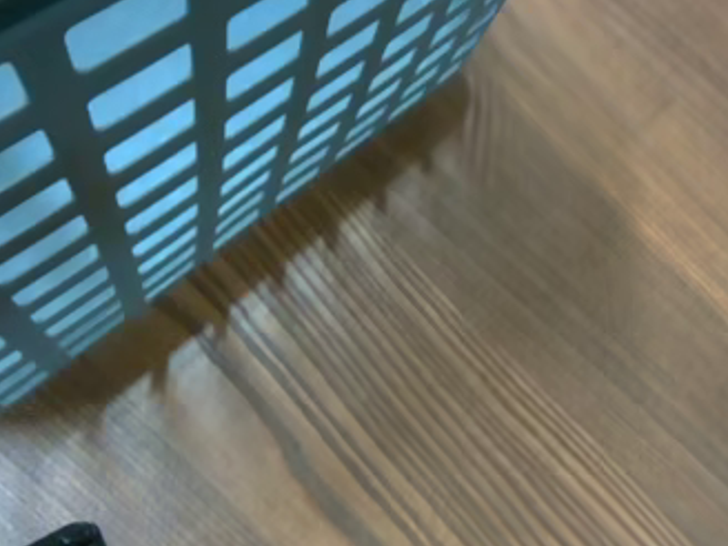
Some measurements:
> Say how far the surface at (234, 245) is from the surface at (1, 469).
14.5 cm
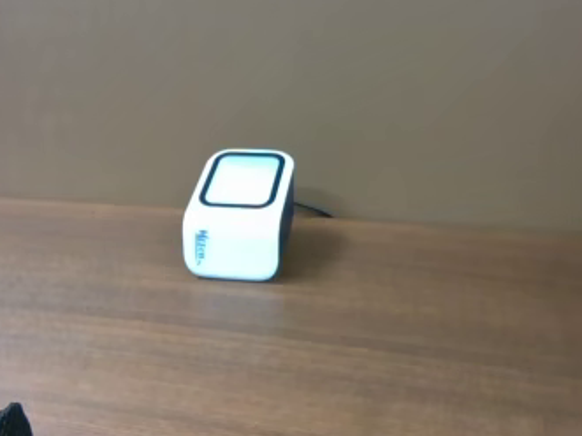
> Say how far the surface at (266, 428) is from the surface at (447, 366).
13.7 cm
